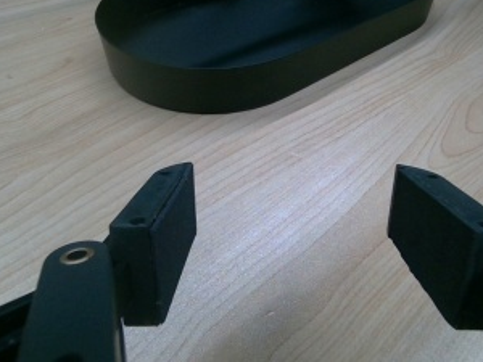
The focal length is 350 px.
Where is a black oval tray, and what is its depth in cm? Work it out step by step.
Location: (219, 42)
Edge pixels: (103, 44), (387, 44)
Size in pixels = 387 - 103 = 284 px
True size ~ 19.8 cm
Distance from the camera = focal length * true size / size in pixels = 350 * 19.8 / 284 = 24.4 cm
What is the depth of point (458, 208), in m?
0.07
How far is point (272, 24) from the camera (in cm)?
28.1
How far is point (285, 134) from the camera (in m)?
0.20
